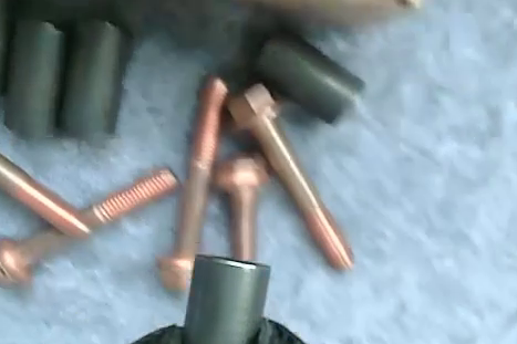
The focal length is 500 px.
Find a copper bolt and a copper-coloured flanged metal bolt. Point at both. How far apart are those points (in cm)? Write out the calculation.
Copper bolt: at (175, 268), depth: about 17.4 cm
Copper-coloured flanged metal bolt: at (254, 110), depth: about 15.5 cm
Difference across the image: about 5.7 cm
Depth difference = 17.4 - 15.5 = 1.9 cm
Total distance = sqrt(difference across the image^2 + depth difference^2) = sqrt(5.7^2 + 1.9^2) = 6.0 cm
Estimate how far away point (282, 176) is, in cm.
17.0
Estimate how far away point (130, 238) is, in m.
0.185
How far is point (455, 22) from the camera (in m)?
0.161
